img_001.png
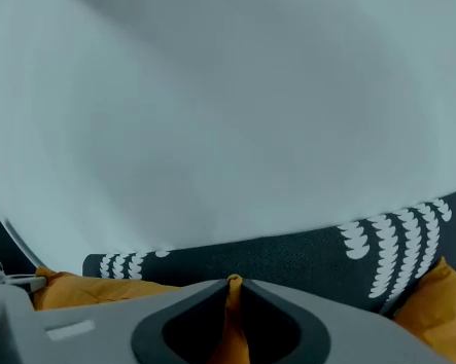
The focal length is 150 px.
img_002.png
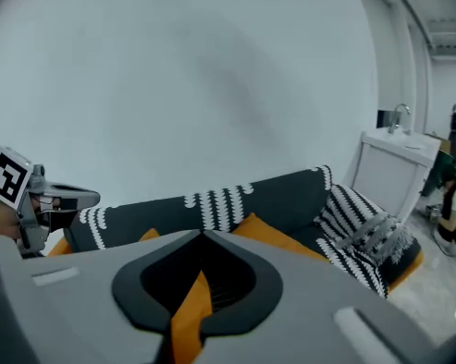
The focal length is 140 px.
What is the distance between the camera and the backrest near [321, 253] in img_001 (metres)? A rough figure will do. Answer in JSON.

{"result_m": 0.22}

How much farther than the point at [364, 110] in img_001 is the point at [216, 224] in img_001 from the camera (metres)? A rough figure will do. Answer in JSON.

{"result_m": 0.10}

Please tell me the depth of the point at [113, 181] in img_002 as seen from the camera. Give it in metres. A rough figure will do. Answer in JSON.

{"result_m": 0.51}

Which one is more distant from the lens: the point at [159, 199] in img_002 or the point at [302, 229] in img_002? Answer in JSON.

{"result": "point at [302, 229] in img_002"}

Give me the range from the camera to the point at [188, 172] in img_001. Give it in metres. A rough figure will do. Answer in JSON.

{"result_m": 0.24}

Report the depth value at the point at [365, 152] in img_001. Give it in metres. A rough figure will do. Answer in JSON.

{"result_m": 0.19}

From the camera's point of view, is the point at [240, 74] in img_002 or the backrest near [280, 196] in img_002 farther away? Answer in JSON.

{"result": "backrest near [280, 196] in img_002"}

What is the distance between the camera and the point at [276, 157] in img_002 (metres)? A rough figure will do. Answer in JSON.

{"result_m": 0.66}

